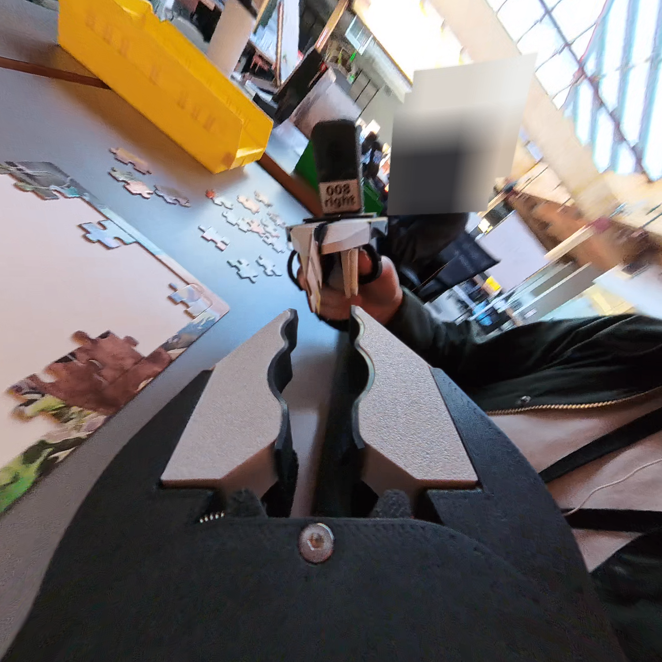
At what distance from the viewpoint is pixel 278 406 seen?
0.08m

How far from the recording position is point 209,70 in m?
0.59

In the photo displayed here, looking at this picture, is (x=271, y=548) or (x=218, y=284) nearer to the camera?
(x=271, y=548)

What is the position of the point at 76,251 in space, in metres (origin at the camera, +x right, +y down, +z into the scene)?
(-0.209, -0.065, 0.240)

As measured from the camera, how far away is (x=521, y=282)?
11.391 ft

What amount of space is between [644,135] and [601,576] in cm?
784.5

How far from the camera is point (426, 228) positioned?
1213 millimetres

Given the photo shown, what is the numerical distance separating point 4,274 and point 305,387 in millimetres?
253

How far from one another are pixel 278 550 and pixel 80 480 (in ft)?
0.56

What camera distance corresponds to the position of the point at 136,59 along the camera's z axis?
1.430 feet

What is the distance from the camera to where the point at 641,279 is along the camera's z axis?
4.34m

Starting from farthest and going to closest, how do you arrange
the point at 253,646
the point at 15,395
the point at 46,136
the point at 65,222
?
the point at 46,136 → the point at 65,222 → the point at 15,395 → the point at 253,646

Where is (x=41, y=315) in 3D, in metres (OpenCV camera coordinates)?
(-0.192, -0.010, 0.192)

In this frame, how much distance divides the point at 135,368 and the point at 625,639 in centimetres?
37.7

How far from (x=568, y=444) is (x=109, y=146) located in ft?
2.02

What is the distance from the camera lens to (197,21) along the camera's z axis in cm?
317.6

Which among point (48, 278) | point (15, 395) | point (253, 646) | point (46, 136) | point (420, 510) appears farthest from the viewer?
point (46, 136)

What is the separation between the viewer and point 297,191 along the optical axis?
0.82 metres

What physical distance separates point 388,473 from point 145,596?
48 mm

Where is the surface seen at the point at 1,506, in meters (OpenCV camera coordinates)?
(-0.151, 0.080, 0.130)

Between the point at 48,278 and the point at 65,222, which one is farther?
the point at 65,222

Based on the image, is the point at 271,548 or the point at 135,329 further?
the point at 135,329

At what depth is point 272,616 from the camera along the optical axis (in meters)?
0.04
